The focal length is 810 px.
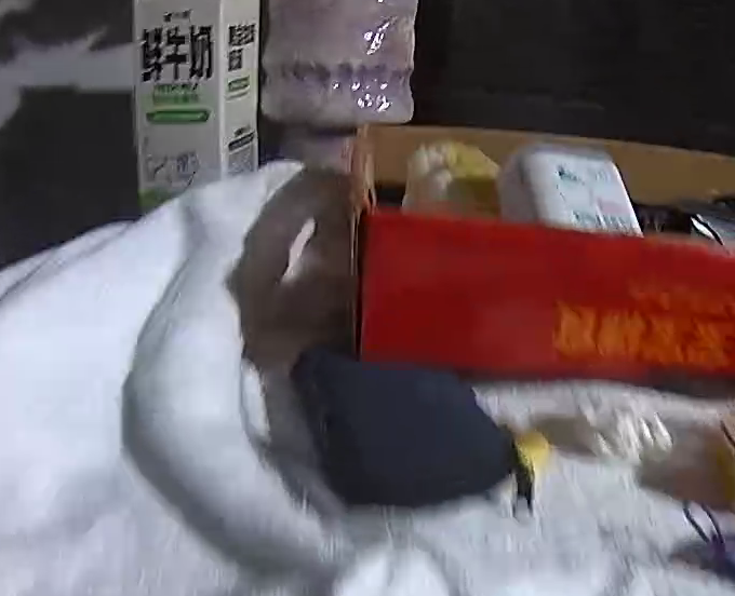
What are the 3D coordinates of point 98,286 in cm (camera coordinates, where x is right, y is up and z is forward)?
(-13.2, 0.9, 38.2)

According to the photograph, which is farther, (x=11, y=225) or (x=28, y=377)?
(x=11, y=225)

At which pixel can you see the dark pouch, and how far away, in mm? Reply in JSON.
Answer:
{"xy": [395, 434], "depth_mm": 299}

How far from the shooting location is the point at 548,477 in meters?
0.32

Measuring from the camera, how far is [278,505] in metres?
0.28

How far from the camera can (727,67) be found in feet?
1.76

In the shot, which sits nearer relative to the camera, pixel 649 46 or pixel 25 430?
pixel 25 430

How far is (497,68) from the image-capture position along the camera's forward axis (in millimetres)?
575

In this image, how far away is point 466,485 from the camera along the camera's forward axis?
28.5 cm

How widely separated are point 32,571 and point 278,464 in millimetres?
105

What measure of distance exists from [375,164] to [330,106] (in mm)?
93

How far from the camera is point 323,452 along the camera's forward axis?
0.30 meters

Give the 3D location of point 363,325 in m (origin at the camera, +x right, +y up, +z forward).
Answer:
(-0.002, -0.011, 0.341)

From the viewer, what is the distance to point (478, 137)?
0.53m

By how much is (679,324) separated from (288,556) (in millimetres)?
201

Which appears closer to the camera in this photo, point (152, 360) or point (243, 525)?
point (243, 525)

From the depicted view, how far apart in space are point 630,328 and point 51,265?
28.5 cm

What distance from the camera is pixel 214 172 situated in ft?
1.89
